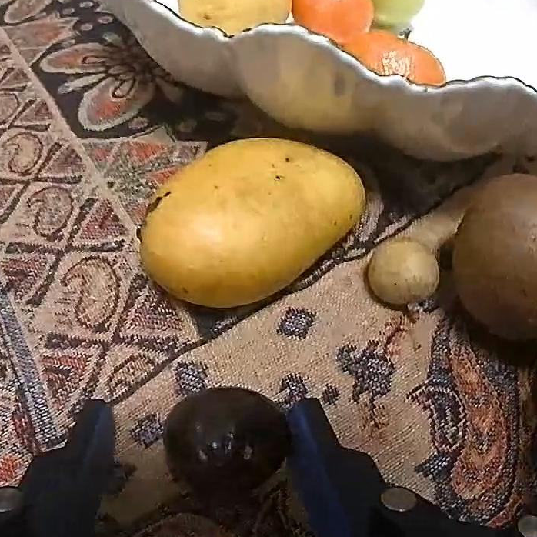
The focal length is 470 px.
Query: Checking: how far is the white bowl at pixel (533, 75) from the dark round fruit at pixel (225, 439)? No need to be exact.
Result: 257 millimeters
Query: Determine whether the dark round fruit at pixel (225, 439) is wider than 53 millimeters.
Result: No
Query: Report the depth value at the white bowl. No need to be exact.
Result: 198 millimeters
